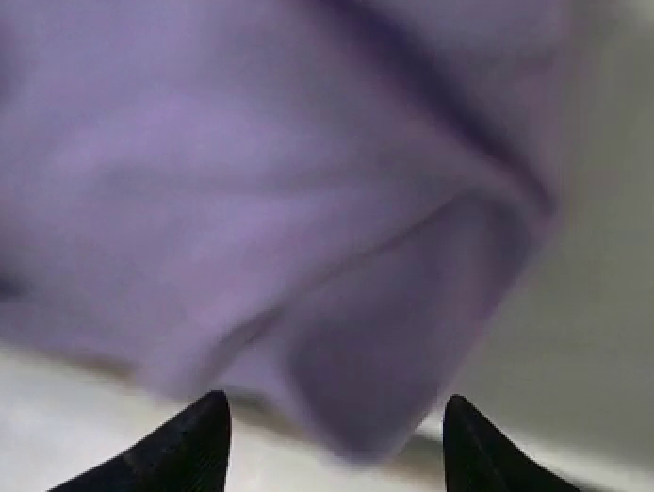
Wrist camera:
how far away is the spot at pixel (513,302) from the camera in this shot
14.5 cm
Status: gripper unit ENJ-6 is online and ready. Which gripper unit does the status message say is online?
ENJ-6
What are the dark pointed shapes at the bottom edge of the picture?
They are the two fingertips of a gripper.
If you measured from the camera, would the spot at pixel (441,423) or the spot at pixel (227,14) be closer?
the spot at pixel (227,14)
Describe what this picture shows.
A blurry close-up shows a folded purple cloth against pale surfaces, with two black gripper tips at the bottom.
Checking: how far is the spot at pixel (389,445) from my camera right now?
16.8 cm
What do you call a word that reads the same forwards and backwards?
A palindrome
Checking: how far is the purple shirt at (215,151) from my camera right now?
12.8 cm
